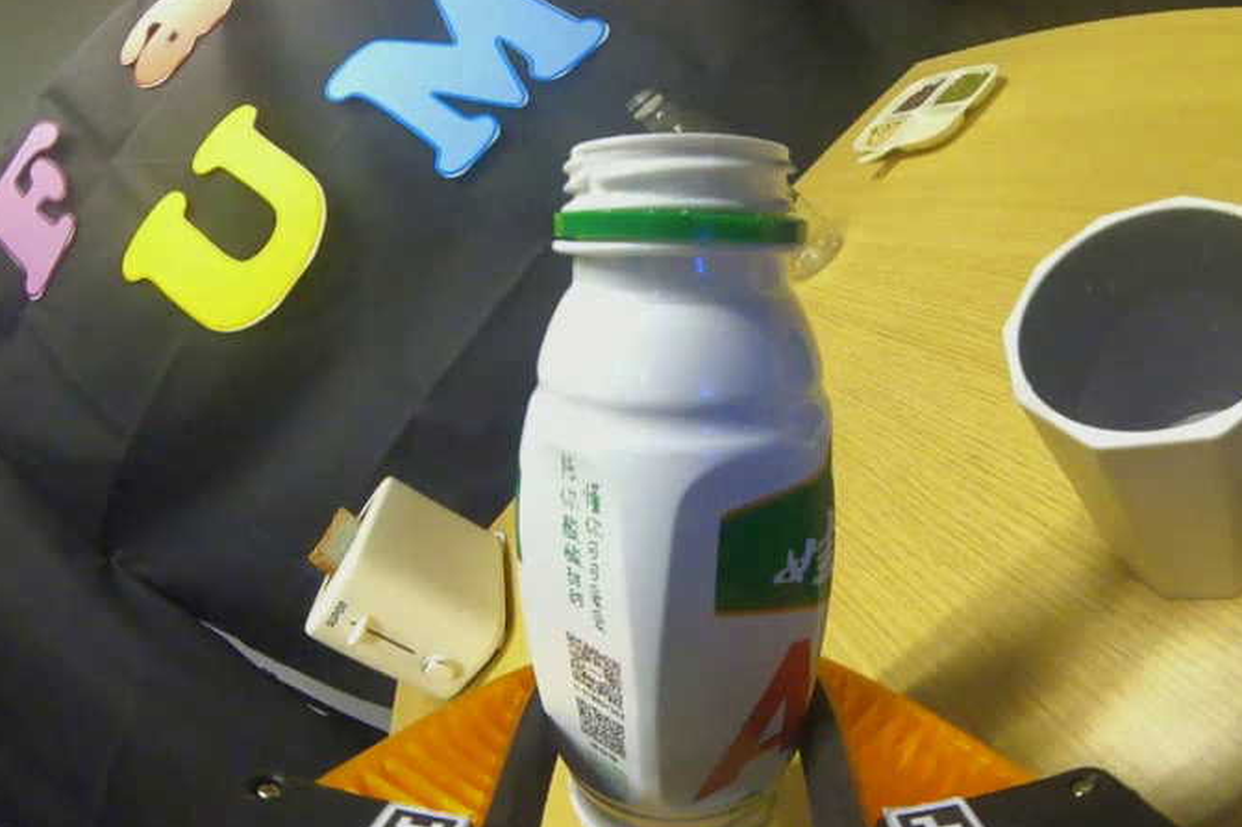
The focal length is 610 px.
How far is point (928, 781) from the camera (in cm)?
8.3
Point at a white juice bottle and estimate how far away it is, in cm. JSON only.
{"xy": [670, 517], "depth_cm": 8.3}
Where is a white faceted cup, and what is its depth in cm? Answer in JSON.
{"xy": [1163, 389], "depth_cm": 16.6}
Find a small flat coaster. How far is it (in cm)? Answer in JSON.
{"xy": [924, 110], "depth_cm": 54.9}
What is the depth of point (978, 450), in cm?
26.1
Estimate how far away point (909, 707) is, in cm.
11.0
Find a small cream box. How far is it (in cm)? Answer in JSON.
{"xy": [408, 607], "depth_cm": 42.1}
